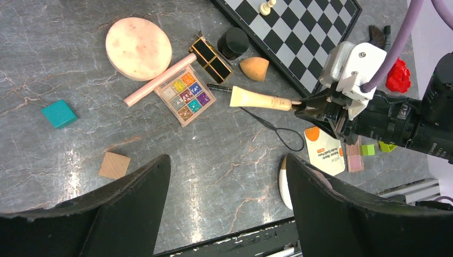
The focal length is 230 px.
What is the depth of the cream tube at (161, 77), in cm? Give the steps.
Physical size: about 12.7 cm
Opposite edges: (126, 103), (195, 54)
Size in the image = sqrt((195 - 126)^2 + (103 - 54)^2) = 85 px
Distance from the camera = focal length * physical size / size in the image = 230 * 12.7 / 85 = 34.4 cm
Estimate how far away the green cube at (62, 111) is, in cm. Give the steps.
Physical size: about 2.6 cm
Opposite edges: (50, 121), (69, 107)
Size in the image = sqrt((69 - 50)^2 + (121 - 107)^2) = 24 px
Distance from the camera = focal length * physical size / size in the image = 230 * 2.6 / 24 = 24.9 cm
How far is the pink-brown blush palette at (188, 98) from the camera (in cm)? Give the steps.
Physical size: about 6.8 cm
Opposite edges: (172, 77), (200, 113)
Size in the image = sqrt((200 - 172)^2 + (113 - 77)^2) = 46 px
Distance from the camera = focal length * physical size / size in the image = 230 * 6.8 / 46 = 34.0 cm
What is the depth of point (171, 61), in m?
0.36
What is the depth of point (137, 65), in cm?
32.1
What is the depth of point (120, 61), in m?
0.31
